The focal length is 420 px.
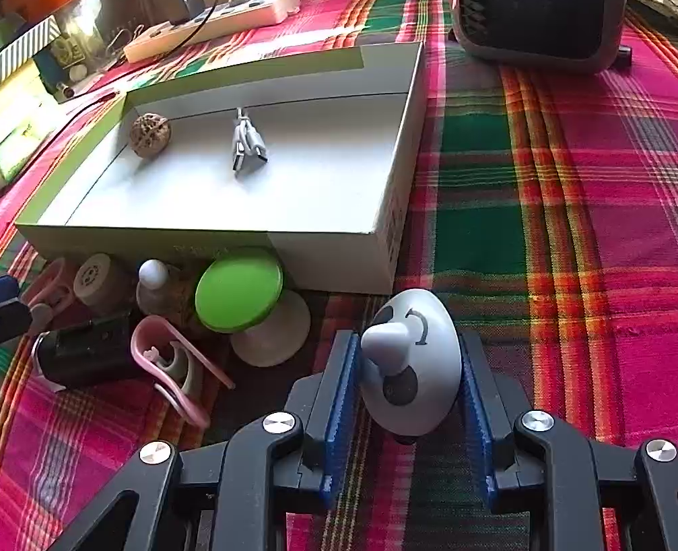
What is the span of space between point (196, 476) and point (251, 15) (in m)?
0.466

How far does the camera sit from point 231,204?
0.211 m

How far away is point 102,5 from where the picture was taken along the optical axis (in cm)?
48.9

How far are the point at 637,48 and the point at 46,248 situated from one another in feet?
1.495

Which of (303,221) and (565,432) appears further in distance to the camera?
(303,221)

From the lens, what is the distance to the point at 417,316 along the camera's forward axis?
11.2 cm

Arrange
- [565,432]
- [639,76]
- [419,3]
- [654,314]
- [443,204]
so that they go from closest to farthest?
[565,432] < [654,314] < [443,204] < [639,76] < [419,3]

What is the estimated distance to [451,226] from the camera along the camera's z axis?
0.549 feet

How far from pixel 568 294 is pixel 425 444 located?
75 mm

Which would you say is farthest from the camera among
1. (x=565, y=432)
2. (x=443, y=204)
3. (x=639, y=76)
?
(x=639, y=76)

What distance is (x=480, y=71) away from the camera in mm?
238

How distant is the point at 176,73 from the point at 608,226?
0.414 meters

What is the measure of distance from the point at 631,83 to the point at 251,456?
0.959 feet

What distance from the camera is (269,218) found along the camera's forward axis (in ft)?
0.645

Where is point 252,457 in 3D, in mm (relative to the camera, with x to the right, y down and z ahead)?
(-17, 35, 73)

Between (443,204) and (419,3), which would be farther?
(419,3)

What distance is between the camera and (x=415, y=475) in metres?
0.115

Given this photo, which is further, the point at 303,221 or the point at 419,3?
the point at 419,3

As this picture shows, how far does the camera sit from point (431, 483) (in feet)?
0.368

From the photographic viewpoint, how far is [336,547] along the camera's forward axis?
107mm

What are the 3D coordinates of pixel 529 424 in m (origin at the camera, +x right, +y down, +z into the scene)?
(0.038, 0.032, 0.075)

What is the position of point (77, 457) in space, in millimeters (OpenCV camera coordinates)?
(-119, 82, 144)

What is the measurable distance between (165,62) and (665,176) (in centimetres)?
50.9
